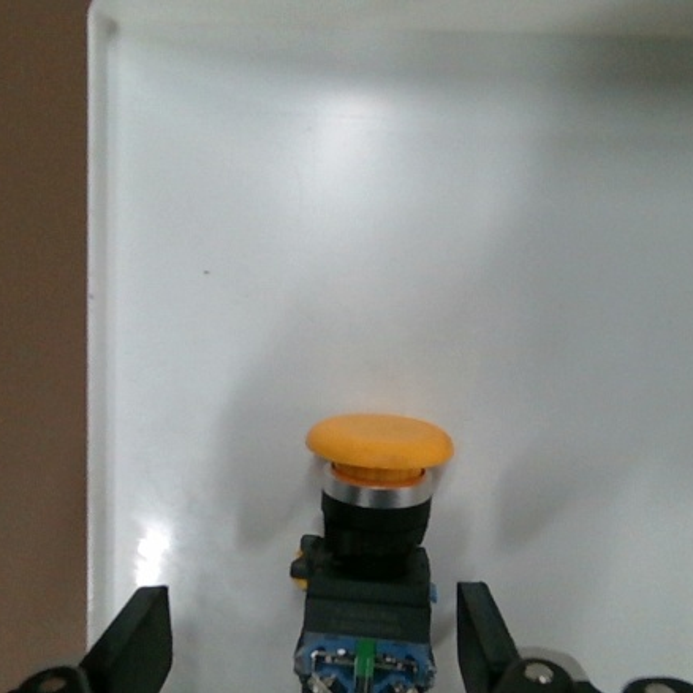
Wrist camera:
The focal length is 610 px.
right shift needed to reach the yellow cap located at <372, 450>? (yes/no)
yes
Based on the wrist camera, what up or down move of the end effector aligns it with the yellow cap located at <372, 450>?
4.0 cm up
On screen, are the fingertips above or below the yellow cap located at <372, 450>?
below
